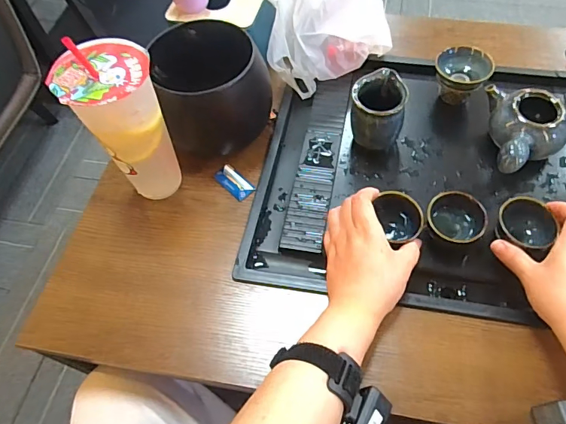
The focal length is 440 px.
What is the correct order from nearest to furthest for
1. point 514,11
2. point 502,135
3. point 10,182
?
point 502,135 → point 10,182 → point 514,11

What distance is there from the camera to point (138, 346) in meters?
0.460

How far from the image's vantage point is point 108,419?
0.495 meters

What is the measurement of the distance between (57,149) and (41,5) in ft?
3.040

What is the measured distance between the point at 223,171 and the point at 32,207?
3.069ft

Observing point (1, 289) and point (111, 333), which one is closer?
point (111, 333)

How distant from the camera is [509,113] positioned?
1.747 ft

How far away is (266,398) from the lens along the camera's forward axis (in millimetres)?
329

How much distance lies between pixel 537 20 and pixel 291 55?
1.492 m

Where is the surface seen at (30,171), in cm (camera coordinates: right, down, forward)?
(-73.0, -11.7, 132.4)

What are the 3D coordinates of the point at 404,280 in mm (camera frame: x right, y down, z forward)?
(123, 69, 435)

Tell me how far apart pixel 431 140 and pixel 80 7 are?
3.849 ft

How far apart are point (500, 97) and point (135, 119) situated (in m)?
0.436

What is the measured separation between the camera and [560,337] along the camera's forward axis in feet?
1.254

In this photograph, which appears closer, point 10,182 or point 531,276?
point 531,276

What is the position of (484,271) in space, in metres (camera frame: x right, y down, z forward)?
(0.231, 0.068, 0.489)

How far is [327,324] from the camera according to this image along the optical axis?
1.274 feet

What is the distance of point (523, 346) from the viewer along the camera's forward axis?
0.425m

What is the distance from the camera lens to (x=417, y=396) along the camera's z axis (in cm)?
41.5

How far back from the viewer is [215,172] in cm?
56.9

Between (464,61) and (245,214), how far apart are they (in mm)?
362

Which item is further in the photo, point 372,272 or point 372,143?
point 372,143

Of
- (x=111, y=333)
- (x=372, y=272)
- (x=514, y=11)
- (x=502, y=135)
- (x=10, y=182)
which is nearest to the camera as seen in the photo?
(x=372, y=272)
